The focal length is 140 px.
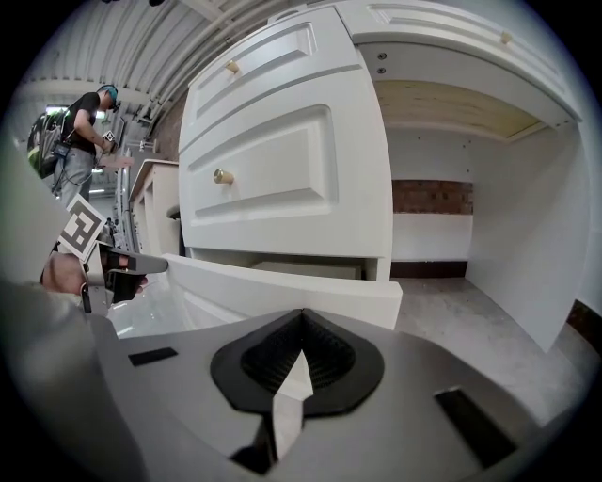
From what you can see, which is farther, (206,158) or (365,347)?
(206,158)

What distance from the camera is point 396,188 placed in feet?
1.981

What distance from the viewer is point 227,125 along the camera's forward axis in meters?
0.172

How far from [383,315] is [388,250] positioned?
2.41 inches

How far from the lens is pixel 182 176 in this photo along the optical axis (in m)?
0.240

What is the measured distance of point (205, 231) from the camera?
0.226 metres

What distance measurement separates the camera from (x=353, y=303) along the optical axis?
10.1 cm

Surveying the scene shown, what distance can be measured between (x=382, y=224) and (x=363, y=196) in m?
0.032

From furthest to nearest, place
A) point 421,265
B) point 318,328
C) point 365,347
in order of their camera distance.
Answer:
point 421,265 → point 318,328 → point 365,347

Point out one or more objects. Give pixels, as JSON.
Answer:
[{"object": "person", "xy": [79, 132]}]

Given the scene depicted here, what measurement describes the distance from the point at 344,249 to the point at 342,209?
0.133ft

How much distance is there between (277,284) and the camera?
0.117 metres

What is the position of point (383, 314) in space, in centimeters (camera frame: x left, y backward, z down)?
(-6.4, -9.6, 6.0)

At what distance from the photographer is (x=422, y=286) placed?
529 millimetres

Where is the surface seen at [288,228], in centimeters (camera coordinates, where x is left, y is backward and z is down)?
(1.6, -16.0, -1.3)

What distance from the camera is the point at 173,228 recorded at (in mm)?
650

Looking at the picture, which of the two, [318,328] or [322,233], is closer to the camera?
[318,328]
